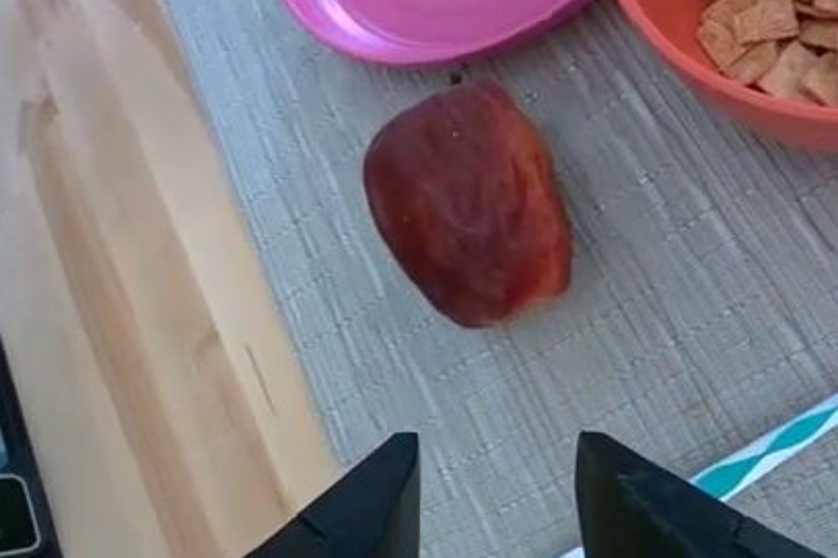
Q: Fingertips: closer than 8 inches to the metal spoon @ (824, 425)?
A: yes
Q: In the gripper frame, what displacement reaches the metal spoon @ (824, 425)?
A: right 3.9 inches, down 1.3 inches, forward 3.1 inches
